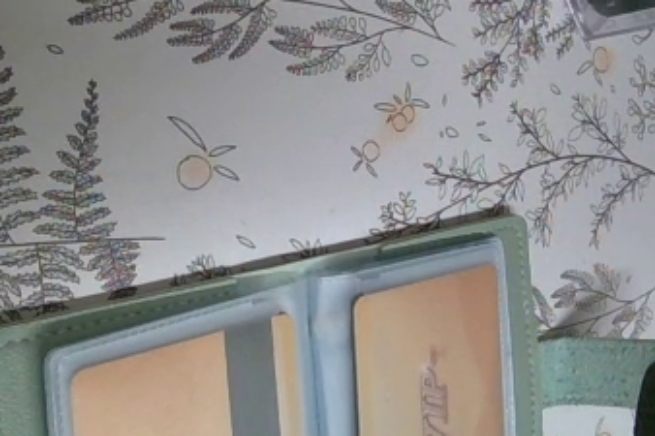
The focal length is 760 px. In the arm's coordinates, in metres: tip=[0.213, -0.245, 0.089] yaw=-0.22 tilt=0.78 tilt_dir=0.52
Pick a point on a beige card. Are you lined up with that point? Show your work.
Beige card: pixel (425, 336)
Where the gripper would land if lowered straight down: (87, 307)
Offset right in the image ≈ 0.089 m
Offset up in the image ≈ -0.017 m
Image right, in the arm's axes = (cos(yaw), sin(yaw)) = (cos(-0.22), sin(-0.22)) = (0.976, -0.218)
Image up, in the arm's axes = (-sin(yaw), cos(yaw)) = (0.218, 0.976)
Move = offset right × image right + offset up × image up = 0.089 × (0.976, -0.218) + (-0.017) × (0.218, 0.976) = (0.083, -0.036) m
Target = tip + move = (0.213, -0.245) + (0.083, -0.036) = (0.296, -0.281) m
Length of the move = √(0.083² + (-0.036)²) = 0.090 m
Lined up (within 0.02 m)? 0.090 ≥ 0.02, so no
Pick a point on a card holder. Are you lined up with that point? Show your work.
Card holder: pixel (322, 421)
Where the gripper would land if lowered straight down: (87, 307)
Offset right in the image ≈ 0.057 m
Offset up in the image ≈ -0.033 m
Image right, in the arm's axes = (cos(yaw), sin(yaw)) = (cos(-0.22), sin(-0.22)) = (0.976, -0.218)
Image up, in the arm's axes = (-sin(yaw), cos(yaw)) = (0.218, 0.976)
Move = offset right × image right + offset up × image up = 0.057 × (0.976, -0.218) + (-0.033) × (0.218, 0.976) = (0.048, -0.045) m
Target = tip + move = (0.213, -0.245) + (0.048, -0.045) = (0.261, -0.290) m
Length of the move = √(0.048² + (-0.045)²) = 0.066 m
Lined up (within 0.02 m)? 0.066 ≥ 0.02, so no
